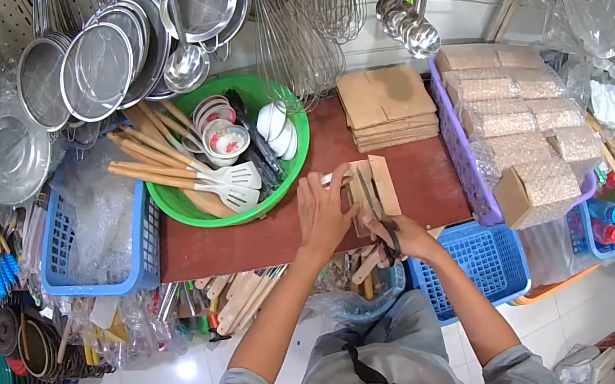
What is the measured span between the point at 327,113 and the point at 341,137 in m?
0.075

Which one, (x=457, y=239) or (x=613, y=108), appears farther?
(x=457, y=239)

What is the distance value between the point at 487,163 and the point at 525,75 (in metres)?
0.263

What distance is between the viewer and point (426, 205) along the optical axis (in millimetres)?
646

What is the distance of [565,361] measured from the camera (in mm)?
978

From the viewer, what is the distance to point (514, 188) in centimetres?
42.1

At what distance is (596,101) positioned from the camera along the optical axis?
60.4cm

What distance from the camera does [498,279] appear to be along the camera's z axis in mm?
1003

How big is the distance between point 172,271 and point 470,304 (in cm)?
58.9

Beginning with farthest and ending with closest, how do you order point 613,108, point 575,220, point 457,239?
point 457,239 → point 575,220 → point 613,108

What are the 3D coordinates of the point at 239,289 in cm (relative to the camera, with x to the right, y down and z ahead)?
(-22.5, 31.4, 97.6)

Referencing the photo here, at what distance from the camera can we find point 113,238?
63.2cm

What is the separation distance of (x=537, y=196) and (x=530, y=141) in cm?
14.4

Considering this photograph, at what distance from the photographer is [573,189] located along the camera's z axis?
0.390m

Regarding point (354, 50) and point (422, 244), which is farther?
point (354, 50)

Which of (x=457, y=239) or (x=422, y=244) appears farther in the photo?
(x=457, y=239)

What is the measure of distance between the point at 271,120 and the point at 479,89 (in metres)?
0.417

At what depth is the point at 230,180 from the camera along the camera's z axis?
0.648 metres

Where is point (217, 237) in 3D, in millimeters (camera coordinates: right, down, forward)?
(-200, 100, 670)

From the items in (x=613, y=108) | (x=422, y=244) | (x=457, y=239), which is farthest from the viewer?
(x=457, y=239)

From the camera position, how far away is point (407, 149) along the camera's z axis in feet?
2.387

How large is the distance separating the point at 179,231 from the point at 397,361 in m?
0.525

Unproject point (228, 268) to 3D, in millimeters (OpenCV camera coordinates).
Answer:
(-168, 159, 635)
